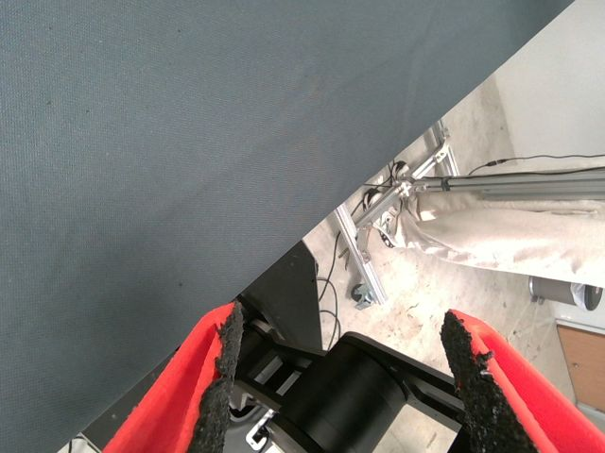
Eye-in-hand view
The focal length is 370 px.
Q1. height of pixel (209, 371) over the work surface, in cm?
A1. approximately 11.9 centimetres

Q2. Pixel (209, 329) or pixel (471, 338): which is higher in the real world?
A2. pixel (471, 338)

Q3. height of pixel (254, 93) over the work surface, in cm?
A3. approximately 0.0 centimetres

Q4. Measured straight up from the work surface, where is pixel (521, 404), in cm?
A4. approximately 16.2 centimetres

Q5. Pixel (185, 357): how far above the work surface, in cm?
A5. approximately 11.5 centimetres

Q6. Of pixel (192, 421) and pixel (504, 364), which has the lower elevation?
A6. pixel (192, 421)

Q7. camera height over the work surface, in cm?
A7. approximately 19.0 centimetres

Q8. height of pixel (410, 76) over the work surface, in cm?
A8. approximately 0.0 centimetres

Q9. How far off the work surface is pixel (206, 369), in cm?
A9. approximately 11.8 centimetres

